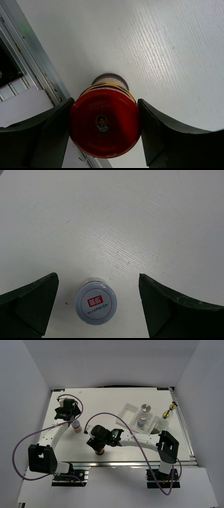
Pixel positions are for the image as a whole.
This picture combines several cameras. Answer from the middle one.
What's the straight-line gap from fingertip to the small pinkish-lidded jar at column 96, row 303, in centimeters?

about 7.2 centimeters

